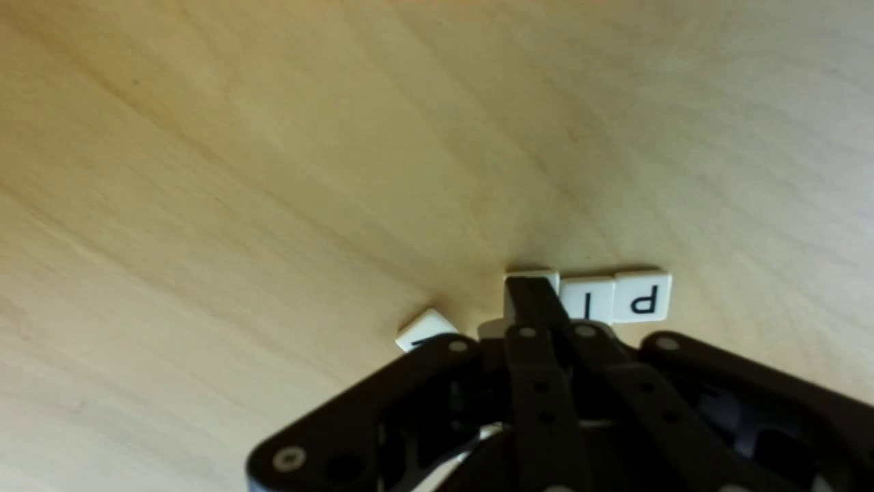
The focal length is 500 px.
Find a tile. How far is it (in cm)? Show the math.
Pixel: (429, 322)
Edge pixels: (396, 338), (446, 320)
Span in the image = √((446 − 396)² + (338 − 320)²) = 53 px
Physical span ≈ 1.9 cm
Depth = focal length × physical span ÷ span in the image = 500 × 1.9 ÷ 53 = 17.9 cm
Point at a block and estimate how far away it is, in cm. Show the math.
Pixel: (642, 299)
Edge pixels: (614, 296), (670, 296)
Span in the image = 670 − 614 = 56 px
Physical span ≈ 1.9 cm
Depth = focal length × physical span ÷ span in the image = 500 × 1.9 ÷ 56 = 17.0 cm
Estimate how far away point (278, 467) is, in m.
0.083
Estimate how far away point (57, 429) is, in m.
0.205
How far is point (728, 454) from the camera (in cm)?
7.7
